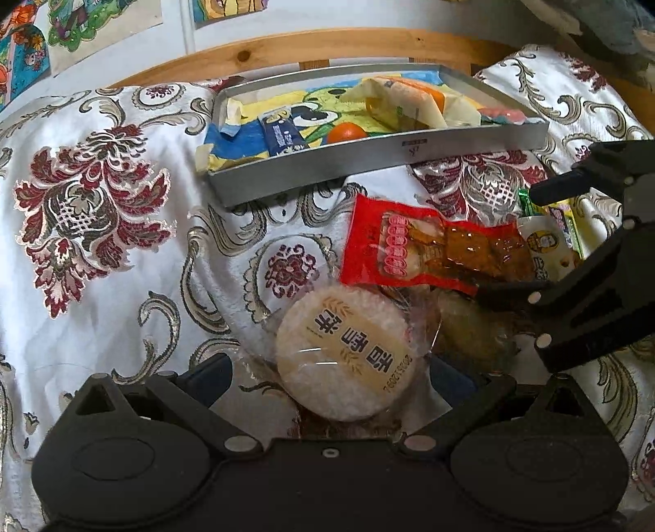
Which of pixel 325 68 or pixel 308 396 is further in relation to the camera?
pixel 325 68

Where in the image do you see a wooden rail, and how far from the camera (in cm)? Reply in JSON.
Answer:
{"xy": [327, 45], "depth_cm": 36.3}

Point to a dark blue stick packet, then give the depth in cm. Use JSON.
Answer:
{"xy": [283, 133], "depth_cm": 27.5}

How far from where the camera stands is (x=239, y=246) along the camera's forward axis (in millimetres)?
220

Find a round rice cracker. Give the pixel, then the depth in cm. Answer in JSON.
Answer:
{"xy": [346, 354], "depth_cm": 14.1}

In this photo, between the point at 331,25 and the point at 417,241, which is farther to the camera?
the point at 331,25

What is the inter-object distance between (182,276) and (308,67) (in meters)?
0.385

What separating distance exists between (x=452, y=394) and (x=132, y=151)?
0.286 meters

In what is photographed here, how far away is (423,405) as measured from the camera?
0.466 ft

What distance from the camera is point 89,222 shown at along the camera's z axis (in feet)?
0.566

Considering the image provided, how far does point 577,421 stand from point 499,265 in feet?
0.460

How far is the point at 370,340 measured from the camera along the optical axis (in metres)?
0.147

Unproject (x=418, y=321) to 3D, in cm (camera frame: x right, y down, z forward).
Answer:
(4.7, 2.1, 16.0)

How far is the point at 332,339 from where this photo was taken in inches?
5.64

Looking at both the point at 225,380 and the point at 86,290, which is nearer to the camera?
the point at 225,380

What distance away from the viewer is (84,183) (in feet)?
0.587

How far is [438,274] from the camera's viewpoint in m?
0.171

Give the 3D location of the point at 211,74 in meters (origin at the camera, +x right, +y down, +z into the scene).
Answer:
(-0.179, -0.313, 0.356)

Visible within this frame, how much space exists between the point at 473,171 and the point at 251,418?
0.836 feet

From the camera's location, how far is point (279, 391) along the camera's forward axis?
151 millimetres

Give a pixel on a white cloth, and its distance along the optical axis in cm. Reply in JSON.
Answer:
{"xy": [123, 286], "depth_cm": 16.5}

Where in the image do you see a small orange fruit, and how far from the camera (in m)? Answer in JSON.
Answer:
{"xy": [347, 131], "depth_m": 0.229}

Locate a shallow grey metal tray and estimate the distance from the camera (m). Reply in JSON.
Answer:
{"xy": [368, 164], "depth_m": 0.237}
